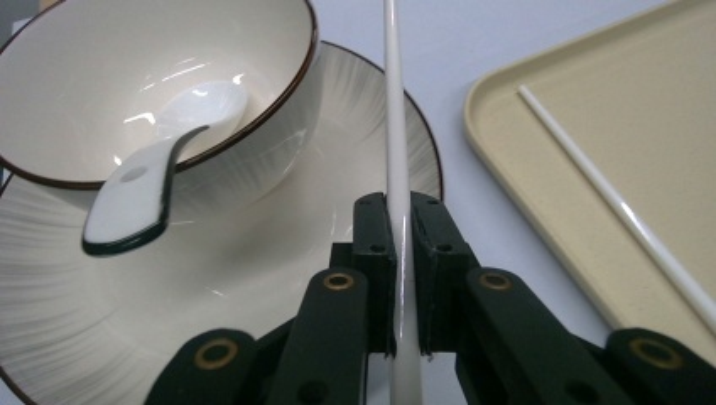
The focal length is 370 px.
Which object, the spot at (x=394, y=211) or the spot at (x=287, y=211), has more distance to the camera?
The spot at (x=287, y=211)
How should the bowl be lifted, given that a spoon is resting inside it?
The bowl should be kept level and lifted gently so that the spoon does not slide out.
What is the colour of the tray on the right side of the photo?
Pale beige or cream
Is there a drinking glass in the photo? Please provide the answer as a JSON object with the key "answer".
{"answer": "no"}
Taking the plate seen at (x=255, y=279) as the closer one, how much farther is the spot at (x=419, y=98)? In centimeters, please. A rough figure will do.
5 cm
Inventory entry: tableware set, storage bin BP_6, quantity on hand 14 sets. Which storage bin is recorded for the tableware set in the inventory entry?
The recorded storage bin is BP_6.
